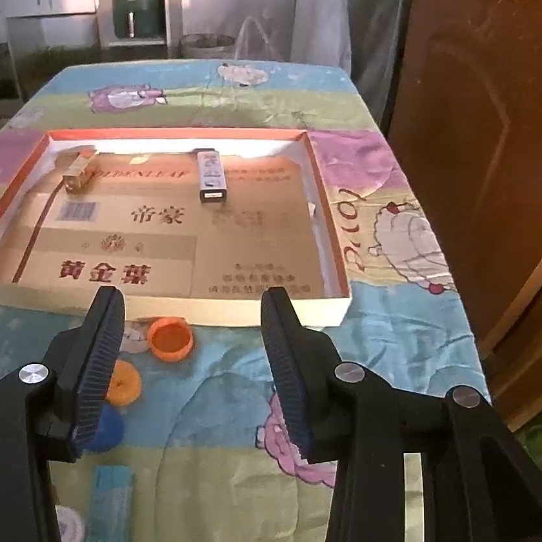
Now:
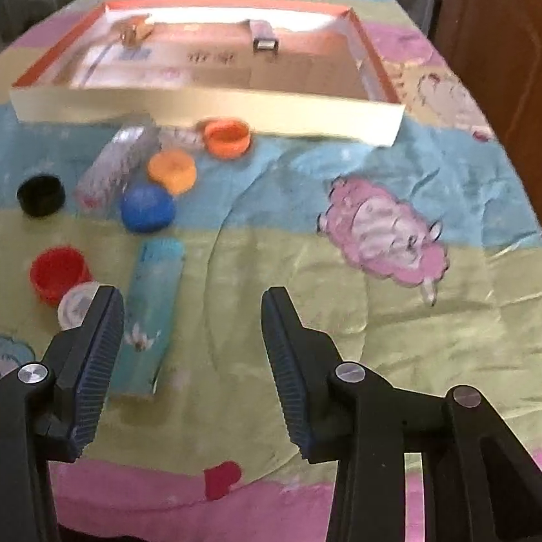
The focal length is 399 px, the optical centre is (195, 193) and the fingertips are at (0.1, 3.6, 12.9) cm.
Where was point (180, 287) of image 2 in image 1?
[132, 509]
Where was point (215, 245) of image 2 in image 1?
[160, 466]
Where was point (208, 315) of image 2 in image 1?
[158, 533]
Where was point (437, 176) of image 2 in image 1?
[382, 358]
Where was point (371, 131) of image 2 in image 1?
[318, 318]
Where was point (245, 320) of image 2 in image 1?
[189, 534]
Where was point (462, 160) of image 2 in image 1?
[412, 326]
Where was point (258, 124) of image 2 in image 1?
[201, 319]
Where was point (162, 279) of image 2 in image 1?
[116, 505]
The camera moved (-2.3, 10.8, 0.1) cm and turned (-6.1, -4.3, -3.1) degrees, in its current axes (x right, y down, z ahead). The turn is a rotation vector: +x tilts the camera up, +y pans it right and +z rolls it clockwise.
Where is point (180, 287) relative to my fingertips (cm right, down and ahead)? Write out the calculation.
Match in image 1: (132, 509)
Lens distortion: too large to triangulate
Estimated depth ≈ 19.0 cm
Right of the camera = (x - centre x) * depth / focal length = (180 - 195) * 19.0 / 399 = -0.7 cm
Down from the camera = (y - centre y) * depth / focal length = (287 - 193) * 19.0 / 399 = 4.5 cm
Offset = (right, down, depth) - fingertips = (-0.7, 4.5, 19.0) - (0.1, 3.6, 12.9) = (-0.8, 0.9, 6.1) cm
Would the fingertips close on that exact spot? no
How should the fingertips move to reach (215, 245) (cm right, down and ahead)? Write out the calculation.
Match in image 1: (160, 466)
Lens distortion: too large to triangulate
Estimated depth ≈ 20.8 cm
Right of the camera = (x - centre x) * depth / focal length = (215 - 195) * 20.8 / 399 = 1.0 cm
Down from the camera = (y - centre y) * depth / focal length = (245 - 193) * 20.8 / 399 = 2.7 cm
Offset = (right, down, depth) - fingertips = (1.0, 2.7, 20.8) - (0.1, 3.6, 12.9) = (0.9, -0.9, 7.9) cm
Would the fingertips close on that exact spot? no
